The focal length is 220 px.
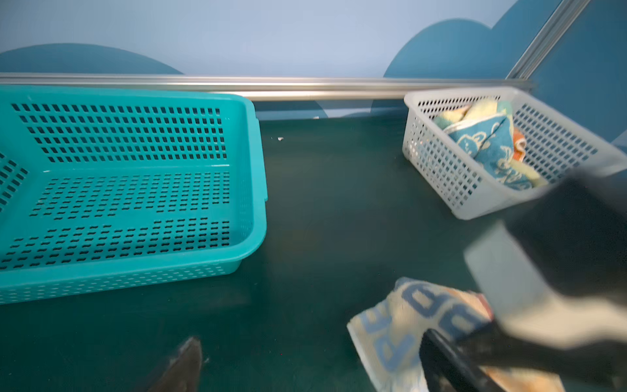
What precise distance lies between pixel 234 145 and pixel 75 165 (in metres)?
0.228

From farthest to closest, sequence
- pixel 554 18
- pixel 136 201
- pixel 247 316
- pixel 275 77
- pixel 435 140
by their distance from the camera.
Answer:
pixel 554 18, pixel 275 77, pixel 435 140, pixel 136 201, pixel 247 316

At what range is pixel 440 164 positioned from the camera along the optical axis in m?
0.376

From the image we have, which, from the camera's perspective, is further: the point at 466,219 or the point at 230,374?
the point at 466,219

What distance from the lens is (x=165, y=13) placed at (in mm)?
328

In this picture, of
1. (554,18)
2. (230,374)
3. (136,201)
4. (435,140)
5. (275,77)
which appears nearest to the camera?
(230,374)

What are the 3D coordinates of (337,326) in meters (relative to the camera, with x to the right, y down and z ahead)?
(0.034, 0.128, 0.262)

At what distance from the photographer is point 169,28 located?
0.341 metres

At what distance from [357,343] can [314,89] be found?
40.9 centimetres

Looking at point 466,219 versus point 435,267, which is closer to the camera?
point 435,267

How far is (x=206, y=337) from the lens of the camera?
0.237 m

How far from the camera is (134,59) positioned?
1.163ft

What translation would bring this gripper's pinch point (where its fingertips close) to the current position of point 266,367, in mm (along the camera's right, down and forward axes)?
(-44, 101, 136)

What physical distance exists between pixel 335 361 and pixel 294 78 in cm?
43.4

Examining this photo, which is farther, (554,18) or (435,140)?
(554,18)

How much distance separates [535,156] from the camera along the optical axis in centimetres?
48.4

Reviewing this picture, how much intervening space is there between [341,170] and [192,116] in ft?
0.847

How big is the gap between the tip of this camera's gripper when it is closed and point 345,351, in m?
0.186

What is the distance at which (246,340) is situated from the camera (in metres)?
0.241

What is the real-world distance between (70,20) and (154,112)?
162 millimetres

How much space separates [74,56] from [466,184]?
0.624 metres

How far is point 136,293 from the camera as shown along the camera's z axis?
25.1 cm

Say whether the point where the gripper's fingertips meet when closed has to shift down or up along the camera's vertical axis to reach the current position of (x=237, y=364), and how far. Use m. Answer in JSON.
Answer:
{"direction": "down", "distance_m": 0.097}

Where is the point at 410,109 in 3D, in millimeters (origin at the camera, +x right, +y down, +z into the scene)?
(180, -169, 388)

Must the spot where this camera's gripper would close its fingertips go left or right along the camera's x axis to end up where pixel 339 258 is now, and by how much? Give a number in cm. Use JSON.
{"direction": "right", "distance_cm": 4.3}

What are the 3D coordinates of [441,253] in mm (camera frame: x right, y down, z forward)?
(206, 62, 340)

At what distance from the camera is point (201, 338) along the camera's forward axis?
23.5 centimetres
